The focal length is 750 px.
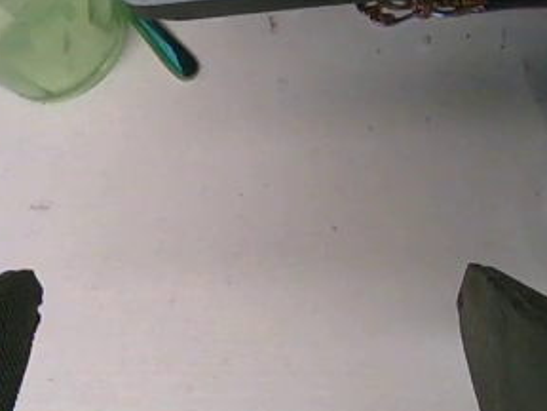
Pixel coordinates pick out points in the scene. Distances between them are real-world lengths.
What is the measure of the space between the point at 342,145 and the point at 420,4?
0.07 metres

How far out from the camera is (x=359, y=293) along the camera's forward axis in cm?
26.7

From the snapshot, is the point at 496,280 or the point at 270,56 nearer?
the point at 496,280

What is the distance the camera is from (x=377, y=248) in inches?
10.68

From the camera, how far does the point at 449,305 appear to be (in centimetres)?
25.9

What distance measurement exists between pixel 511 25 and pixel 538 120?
42mm

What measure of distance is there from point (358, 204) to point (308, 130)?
0.122ft

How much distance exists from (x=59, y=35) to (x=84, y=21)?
1.2cm

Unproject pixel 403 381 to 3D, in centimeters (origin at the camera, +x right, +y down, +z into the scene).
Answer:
(4.4, 5.9, 25.3)

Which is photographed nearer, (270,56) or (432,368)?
(432,368)

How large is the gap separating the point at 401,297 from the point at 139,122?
13.1cm

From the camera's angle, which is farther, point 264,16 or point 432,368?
point 264,16

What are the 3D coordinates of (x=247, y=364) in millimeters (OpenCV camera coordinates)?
(-9, 56, 265)

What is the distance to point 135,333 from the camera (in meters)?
0.28

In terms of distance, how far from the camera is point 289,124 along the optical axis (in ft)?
0.97

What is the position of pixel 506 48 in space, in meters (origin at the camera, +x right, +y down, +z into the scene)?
(0.089, -0.060, 0.289)

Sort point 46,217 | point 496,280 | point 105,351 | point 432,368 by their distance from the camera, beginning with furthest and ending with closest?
point 46,217, point 105,351, point 432,368, point 496,280

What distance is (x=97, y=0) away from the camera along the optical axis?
291 millimetres

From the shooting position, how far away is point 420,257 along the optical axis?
0.876 ft

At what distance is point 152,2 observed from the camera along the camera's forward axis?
0.28m

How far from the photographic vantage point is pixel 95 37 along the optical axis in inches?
11.81

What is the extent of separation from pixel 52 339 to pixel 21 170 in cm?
7.7

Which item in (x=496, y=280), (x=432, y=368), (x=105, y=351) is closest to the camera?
(x=496, y=280)
